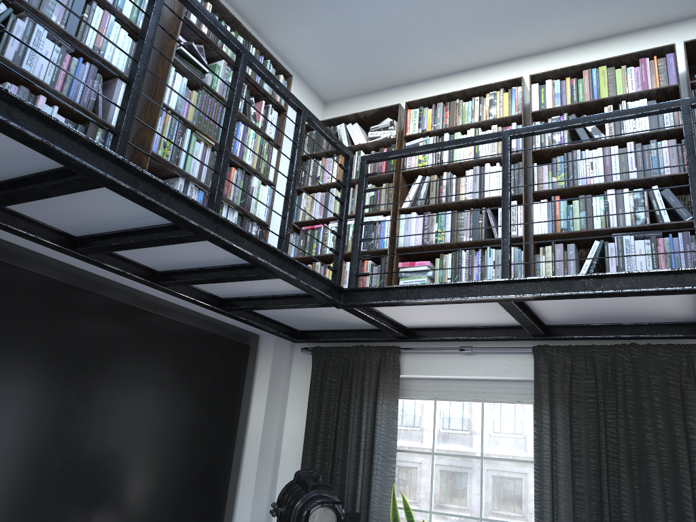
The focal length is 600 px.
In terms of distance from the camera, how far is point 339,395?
404 centimetres

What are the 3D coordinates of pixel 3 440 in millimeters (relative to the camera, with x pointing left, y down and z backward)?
(1525, 903, -2668)

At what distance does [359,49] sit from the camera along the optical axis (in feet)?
14.8

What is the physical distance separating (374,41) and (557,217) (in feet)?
6.15

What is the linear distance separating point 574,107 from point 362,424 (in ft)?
7.98

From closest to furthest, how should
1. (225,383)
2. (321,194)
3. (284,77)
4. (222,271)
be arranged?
(222,271)
(225,383)
(284,77)
(321,194)

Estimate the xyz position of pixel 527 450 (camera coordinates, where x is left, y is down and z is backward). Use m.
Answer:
(-1.07, 1.27, -3.59)

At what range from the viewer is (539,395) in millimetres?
3447

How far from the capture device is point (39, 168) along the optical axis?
7.12 ft

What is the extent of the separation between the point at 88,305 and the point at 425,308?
1828 mm

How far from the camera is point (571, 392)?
335 centimetres

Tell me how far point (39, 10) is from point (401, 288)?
2111 millimetres

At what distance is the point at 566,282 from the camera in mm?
2769

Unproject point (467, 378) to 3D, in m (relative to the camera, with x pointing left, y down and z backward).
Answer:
(-0.77, 0.90, -3.84)

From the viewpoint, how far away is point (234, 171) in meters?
3.66

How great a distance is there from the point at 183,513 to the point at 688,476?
2.73m

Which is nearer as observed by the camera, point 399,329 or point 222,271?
point 222,271

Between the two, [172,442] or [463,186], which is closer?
[172,442]

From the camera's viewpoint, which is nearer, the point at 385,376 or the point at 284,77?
the point at 385,376

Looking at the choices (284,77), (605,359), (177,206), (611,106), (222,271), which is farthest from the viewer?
(284,77)

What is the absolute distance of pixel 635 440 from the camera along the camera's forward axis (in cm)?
315

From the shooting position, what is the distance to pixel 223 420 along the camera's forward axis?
12.8 feet

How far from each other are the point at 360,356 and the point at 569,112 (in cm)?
210
